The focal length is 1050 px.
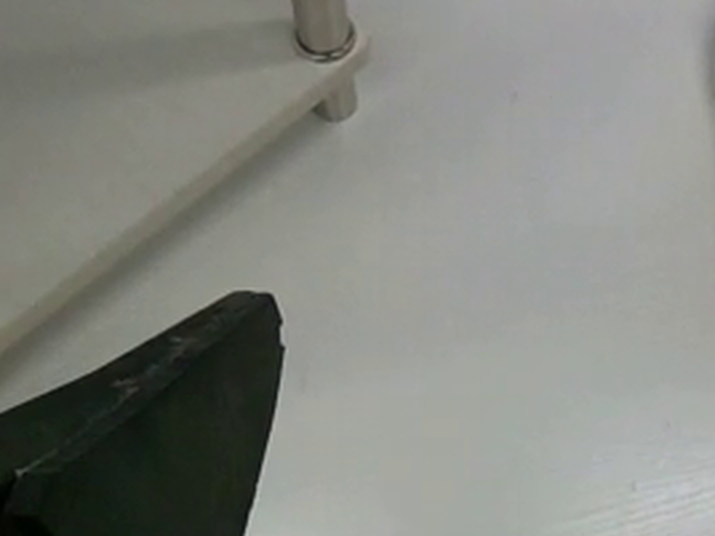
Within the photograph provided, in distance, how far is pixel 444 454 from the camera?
1.635 feet

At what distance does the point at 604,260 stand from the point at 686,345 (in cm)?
6.1

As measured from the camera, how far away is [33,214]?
0.490 metres

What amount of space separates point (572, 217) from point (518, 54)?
0.104 m

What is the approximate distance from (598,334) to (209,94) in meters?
0.221

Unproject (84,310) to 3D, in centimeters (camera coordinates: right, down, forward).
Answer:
(-12.9, 2.0, 53.9)

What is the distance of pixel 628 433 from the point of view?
1.622 ft

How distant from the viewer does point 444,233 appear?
541 millimetres

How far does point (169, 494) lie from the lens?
4.57 inches

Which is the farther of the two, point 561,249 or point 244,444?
point 561,249

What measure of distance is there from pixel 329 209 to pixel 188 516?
1.418 ft

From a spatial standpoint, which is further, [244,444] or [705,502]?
[705,502]

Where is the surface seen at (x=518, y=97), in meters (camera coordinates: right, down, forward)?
(0.089, -0.094, 0.566)

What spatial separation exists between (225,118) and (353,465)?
172mm

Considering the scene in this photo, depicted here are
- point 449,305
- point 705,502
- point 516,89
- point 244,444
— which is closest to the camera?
point 244,444

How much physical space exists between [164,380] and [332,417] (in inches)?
15.71

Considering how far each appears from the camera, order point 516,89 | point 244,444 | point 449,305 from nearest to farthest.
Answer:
1. point 244,444
2. point 449,305
3. point 516,89

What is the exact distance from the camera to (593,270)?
526 millimetres

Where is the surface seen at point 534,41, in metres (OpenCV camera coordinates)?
(0.100, -0.128, 0.579)

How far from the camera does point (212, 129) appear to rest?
19.65 inches

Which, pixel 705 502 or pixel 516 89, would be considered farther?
pixel 516 89

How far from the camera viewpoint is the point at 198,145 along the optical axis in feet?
1.630

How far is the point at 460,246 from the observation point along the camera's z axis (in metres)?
0.537
